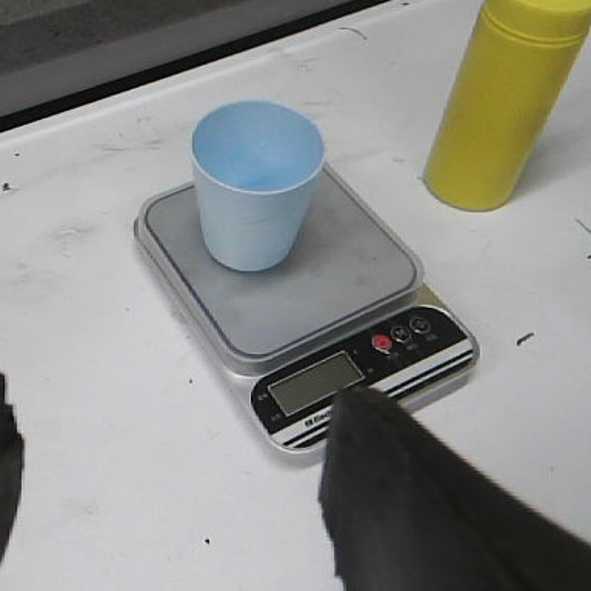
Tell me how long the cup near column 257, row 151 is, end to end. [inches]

3.9 in end to end.

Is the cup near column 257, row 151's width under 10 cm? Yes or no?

Yes.

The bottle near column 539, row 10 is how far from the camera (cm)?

The camera is 42.5 cm from the bottle near column 539, row 10.

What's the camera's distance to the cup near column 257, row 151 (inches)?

Somewhere near 17.9 in.

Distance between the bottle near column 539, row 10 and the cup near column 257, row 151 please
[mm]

Approximately 173 mm.

